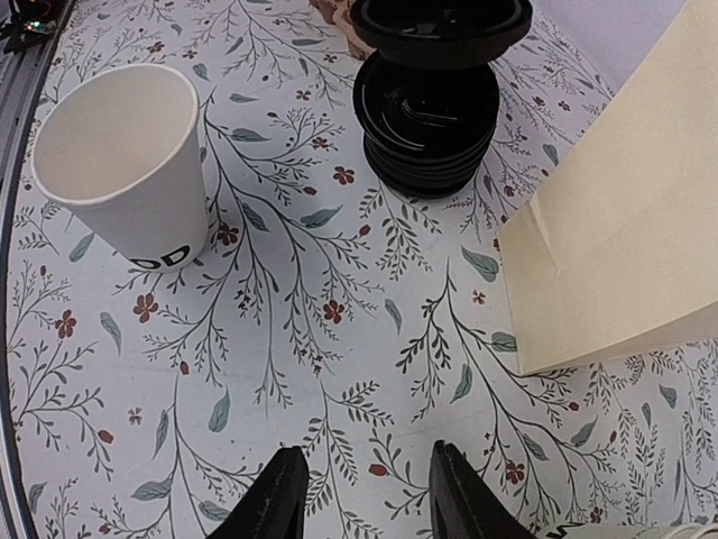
1. To decrease the distance from the lid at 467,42, which vertical direction in the image should the gripper take?
up
2. Does the cream paper bag at 609,253 need to be pushed right or left to be horizontally centred in the photo?
left
3. The lid right or left of gripper?
right
4. Would 9 centimetres of travel straight ahead put the fingertips short of the lid?
yes
5. Given the lid, is the cream paper bag at 609,253 down or up from it in the picture?
down
